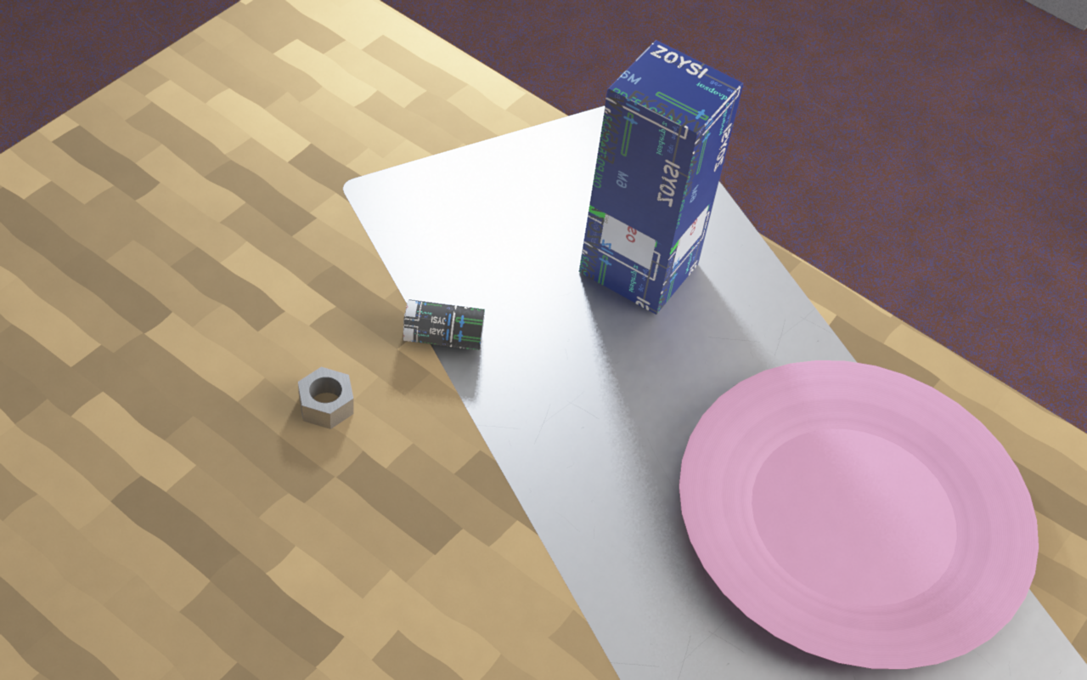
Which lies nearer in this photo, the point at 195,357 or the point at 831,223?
the point at 195,357

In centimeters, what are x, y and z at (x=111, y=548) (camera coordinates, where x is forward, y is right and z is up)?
(108.3, -30.3, -14.6)

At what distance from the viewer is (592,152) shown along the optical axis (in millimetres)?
1370

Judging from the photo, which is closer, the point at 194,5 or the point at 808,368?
the point at 808,368

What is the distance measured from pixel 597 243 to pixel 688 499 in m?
0.233

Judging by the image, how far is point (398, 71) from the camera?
4.638 ft

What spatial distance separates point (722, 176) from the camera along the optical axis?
8.581 feet

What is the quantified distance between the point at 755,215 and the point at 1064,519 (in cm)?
143.8

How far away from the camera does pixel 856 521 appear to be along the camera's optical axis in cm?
114.6

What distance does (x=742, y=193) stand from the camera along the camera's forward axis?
2595 millimetres

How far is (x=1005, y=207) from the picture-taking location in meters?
2.628

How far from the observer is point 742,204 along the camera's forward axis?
2578mm

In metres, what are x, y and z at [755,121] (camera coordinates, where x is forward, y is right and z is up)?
(2.707, 0.372, 0.382)

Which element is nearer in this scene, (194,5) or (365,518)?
(365,518)

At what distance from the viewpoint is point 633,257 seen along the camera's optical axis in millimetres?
1229

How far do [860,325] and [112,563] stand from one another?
618 millimetres

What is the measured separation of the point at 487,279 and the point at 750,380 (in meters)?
0.231
